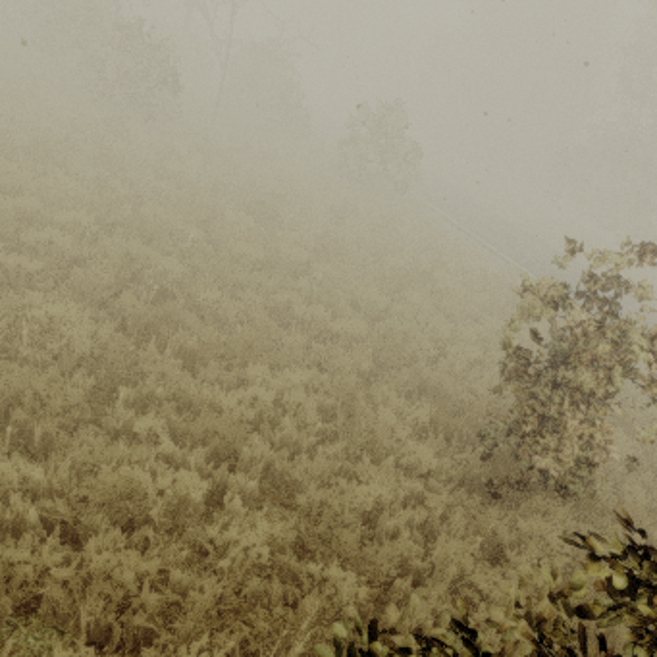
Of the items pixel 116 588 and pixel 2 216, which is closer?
pixel 116 588

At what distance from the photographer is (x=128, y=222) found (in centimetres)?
1057

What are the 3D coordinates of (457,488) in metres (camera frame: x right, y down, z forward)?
(1.55, 1.91, 7.01)

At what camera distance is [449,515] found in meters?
6.44

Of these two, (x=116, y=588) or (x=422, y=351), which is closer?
(x=116, y=588)

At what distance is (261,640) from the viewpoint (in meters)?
4.47

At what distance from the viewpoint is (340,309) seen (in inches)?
415

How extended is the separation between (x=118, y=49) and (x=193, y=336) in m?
14.1

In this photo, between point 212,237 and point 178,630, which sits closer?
point 178,630

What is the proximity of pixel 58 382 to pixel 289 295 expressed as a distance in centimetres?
429

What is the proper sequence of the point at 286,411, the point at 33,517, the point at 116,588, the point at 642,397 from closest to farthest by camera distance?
the point at 116,588, the point at 33,517, the point at 286,411, the point at 642,397

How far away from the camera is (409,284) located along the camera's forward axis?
13.2 m

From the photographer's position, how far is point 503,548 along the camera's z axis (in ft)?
19.9

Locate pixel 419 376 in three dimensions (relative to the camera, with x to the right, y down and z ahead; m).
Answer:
(1.38, 0.75, 9.06)

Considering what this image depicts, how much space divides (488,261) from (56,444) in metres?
16.7

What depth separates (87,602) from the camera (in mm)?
3922

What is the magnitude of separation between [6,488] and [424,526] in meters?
3.74

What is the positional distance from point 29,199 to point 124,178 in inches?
164

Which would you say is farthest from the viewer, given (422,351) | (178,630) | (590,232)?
(590,232)

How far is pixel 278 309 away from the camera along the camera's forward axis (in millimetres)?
9933
